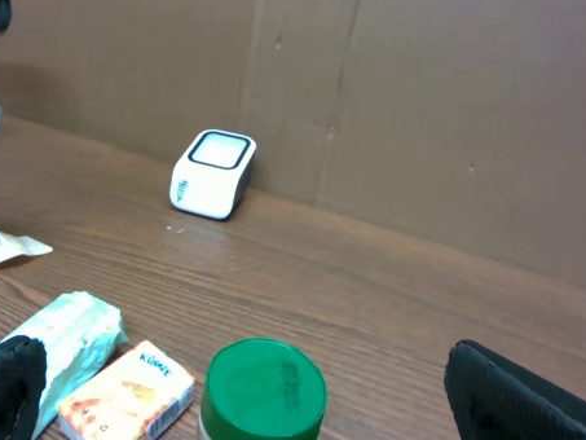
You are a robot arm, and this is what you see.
Would the gripper still be short of the jar after advancing 100 millimeters in the direction it points? Reply YES or NO.
NO
Measured only along the gripper's pointing direction, how far away from the fingertips is the barcode label?
120 millimeters or so.
Must the jaws be moved left so they line up with the barcode label? Reply YES or NO.
YES
Estimate how far the jar sits to the left or right of the gripper tips.
Just about 8 millimeters right.
Up or down from the gripper's aim in the wrist cam: how far to the barcode label?
It's 168 millimeters down.
